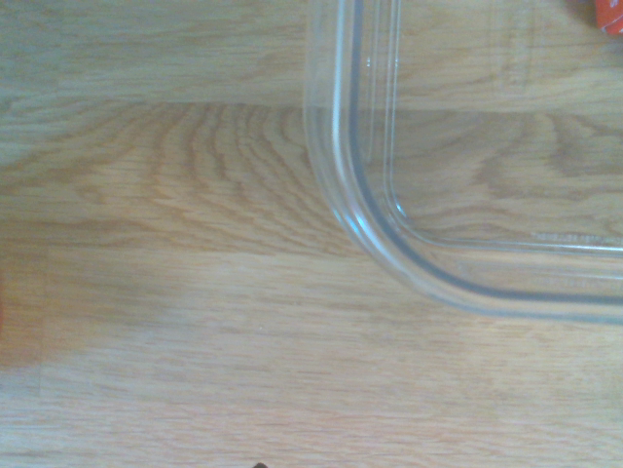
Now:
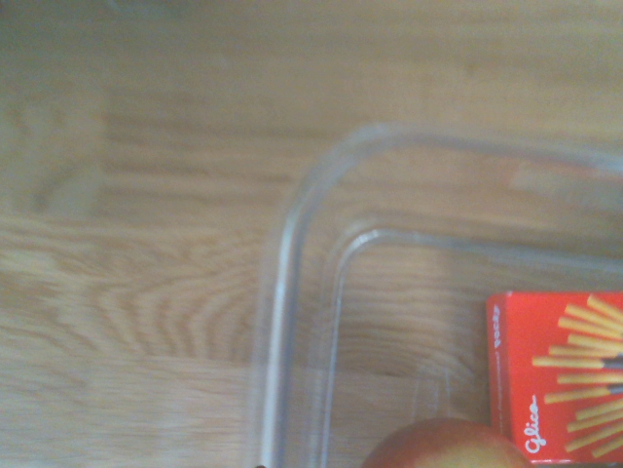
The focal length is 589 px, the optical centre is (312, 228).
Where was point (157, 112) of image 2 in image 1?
out of view
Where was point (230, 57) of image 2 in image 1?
out of view
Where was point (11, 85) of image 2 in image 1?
out of view
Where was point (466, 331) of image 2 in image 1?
out of view
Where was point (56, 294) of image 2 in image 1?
out of view
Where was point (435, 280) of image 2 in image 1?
out of view
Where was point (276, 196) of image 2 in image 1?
out of view
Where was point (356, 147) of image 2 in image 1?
out of view
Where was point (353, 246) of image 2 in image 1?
out of view
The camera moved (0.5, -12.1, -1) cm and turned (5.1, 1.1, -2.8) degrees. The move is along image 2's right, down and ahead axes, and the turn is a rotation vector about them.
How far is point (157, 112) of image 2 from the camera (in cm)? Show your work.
Same point in image 1: out of view, so can't triangulate
Estimated depth: about 23.0 cm
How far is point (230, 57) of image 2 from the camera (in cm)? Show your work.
Same point in image 1: out of view, so can't triangulate
Estimated depth: about 23.2 cm
